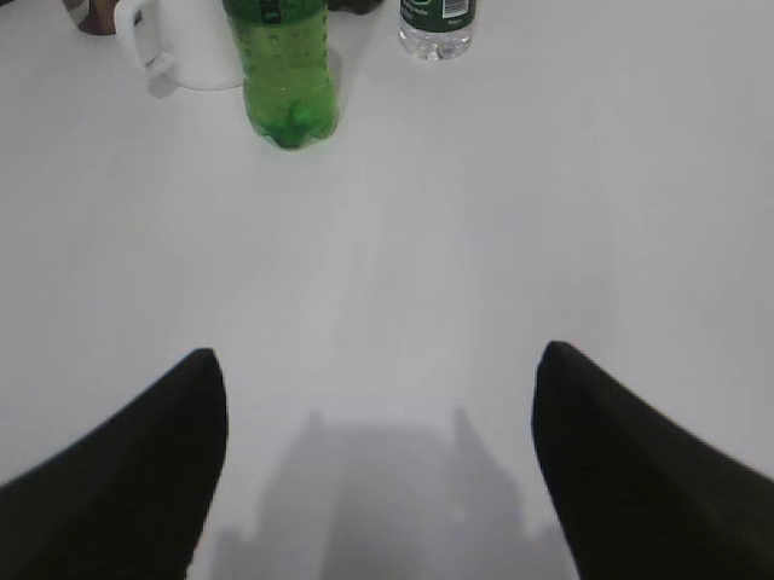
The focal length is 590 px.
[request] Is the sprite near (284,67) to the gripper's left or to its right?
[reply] left
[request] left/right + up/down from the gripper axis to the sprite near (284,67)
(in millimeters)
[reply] left 48, up 39
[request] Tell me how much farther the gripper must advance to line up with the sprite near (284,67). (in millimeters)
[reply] 237
